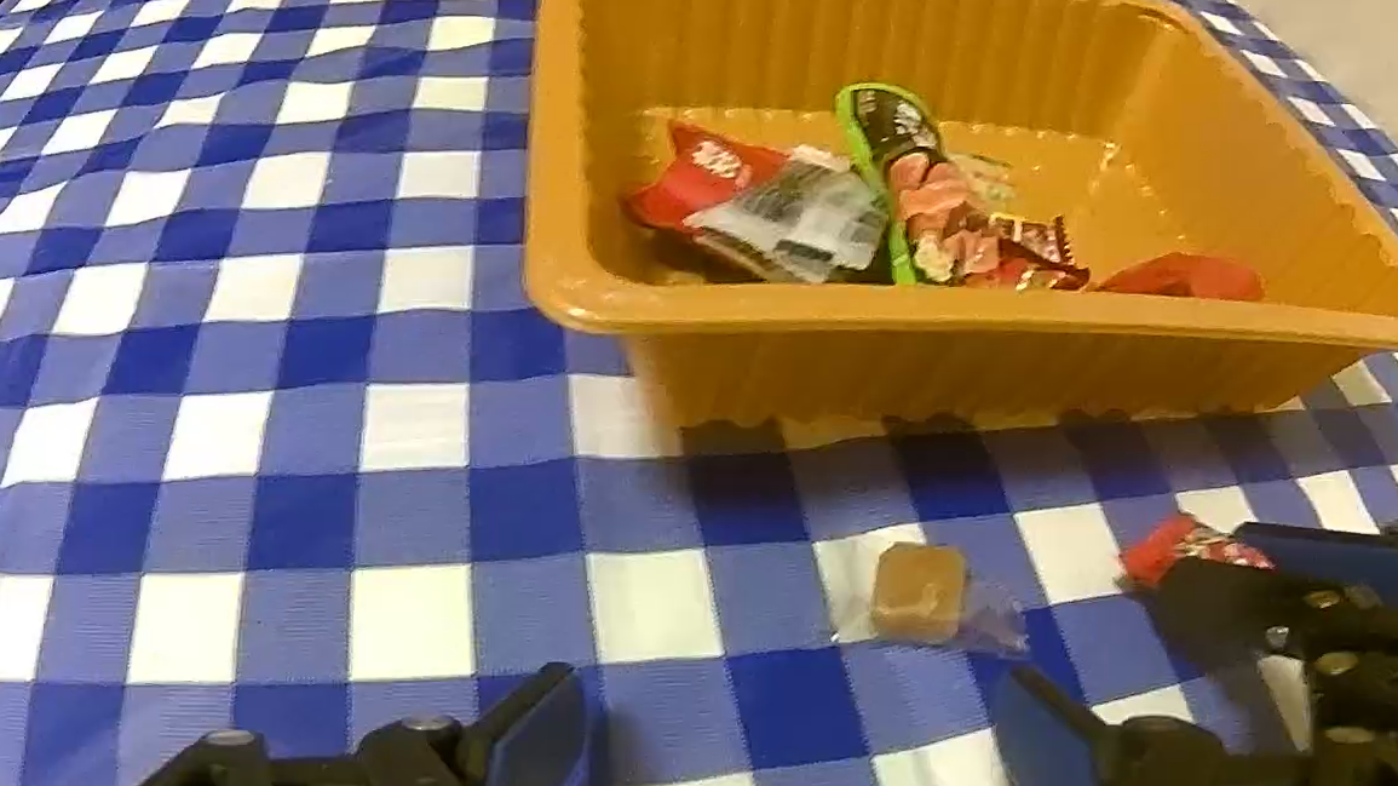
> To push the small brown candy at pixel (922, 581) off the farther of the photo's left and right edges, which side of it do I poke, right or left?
right
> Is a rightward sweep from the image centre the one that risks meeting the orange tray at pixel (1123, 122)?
yes
